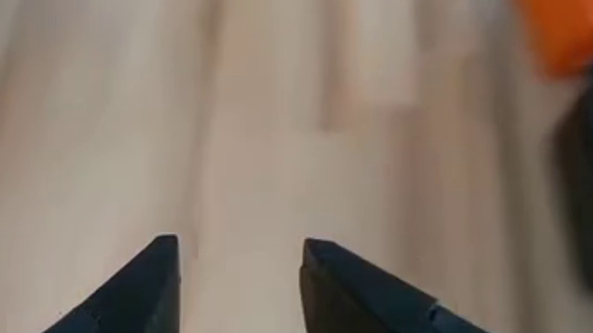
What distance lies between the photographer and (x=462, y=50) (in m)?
0.406

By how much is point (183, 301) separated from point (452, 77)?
232 millimetres

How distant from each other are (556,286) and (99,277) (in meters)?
0.239

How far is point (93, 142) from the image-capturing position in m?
0.323

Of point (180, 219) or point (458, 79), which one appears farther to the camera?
point (458, 79)

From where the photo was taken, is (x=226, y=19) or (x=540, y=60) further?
(x=226, y=19)

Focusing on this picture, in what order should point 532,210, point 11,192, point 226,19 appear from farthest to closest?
point 226,19 → point 532,210 → point 11,192

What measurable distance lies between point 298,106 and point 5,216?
0.627 feet

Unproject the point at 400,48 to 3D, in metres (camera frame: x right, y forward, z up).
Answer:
(0.069, 0.398, 0.081)

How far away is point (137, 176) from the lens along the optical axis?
32.0cm

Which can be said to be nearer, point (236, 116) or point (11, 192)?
point (11, 192)

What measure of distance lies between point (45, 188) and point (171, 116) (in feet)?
0.292

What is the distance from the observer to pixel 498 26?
42.2 centimetres

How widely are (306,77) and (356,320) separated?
302mm

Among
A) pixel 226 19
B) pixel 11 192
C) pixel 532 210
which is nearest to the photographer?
pixel 11 192

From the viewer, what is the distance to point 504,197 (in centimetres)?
36.2

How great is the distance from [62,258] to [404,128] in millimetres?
224

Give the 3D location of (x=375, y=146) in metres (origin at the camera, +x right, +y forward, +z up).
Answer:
(0.047, 0.360, 0.013)

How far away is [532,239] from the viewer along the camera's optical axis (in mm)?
349

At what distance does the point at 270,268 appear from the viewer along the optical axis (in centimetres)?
31.4

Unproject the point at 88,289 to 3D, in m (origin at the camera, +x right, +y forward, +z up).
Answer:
(-0.113, 0.287, -0.067)

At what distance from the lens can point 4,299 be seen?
274mm

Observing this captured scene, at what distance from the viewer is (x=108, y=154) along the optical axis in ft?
1.055
